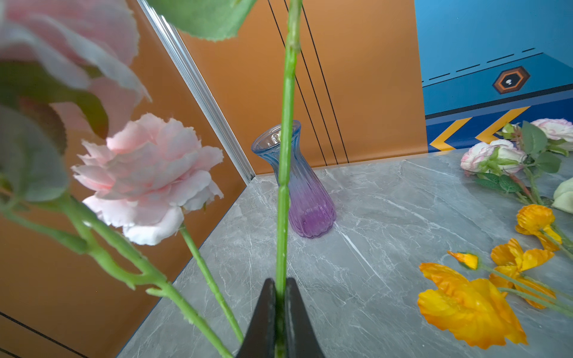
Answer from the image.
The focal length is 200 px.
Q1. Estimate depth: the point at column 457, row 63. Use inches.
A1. It's about 15.7 in away.

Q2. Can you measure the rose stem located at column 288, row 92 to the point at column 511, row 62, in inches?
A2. Approximately 21.2 in.

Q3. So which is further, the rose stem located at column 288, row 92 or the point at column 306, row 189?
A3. The point at column 306, row 189 is the more distant one.

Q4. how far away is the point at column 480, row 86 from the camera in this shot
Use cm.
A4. The depth is 40.4 cm.

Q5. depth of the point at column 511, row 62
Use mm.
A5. Estimated at 369 mm.

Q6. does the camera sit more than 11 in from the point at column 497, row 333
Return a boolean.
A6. False

